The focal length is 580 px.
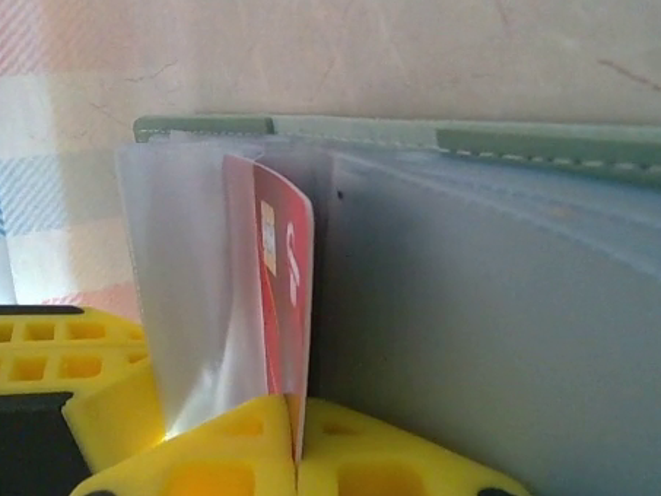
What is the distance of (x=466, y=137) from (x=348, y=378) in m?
0.052

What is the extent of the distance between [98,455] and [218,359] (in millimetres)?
38

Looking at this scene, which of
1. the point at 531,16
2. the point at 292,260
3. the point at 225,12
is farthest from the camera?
the point at 225,12

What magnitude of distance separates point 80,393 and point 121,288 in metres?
0.093

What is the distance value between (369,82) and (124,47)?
112mm

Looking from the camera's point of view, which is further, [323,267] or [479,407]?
[323,267]

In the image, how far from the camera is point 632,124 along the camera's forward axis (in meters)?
0.057

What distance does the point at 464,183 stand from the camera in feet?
0.248

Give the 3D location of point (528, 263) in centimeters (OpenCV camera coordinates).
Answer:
(2.4, 0.2, 7.0)

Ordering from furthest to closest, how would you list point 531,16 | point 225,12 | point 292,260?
point 225,12 > point 292,260 > point 531,16

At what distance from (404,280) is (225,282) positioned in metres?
0.051

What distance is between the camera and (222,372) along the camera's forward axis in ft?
0.440

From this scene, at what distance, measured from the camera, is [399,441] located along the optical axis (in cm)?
7.7

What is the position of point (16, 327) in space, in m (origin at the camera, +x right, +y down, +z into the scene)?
(-0.088, 0.022, 0.155)

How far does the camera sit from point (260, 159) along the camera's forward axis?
0.347 feet

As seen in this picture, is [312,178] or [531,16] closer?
[531,16]

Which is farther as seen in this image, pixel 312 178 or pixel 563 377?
pixel 312 178

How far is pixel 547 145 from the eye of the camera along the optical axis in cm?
6.4

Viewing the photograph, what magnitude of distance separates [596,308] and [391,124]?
0.119 ft

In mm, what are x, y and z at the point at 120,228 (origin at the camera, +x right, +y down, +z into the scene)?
(-78, -7, 207)

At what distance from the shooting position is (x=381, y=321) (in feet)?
0.313

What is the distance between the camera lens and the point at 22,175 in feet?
1.266

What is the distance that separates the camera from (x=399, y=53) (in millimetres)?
79
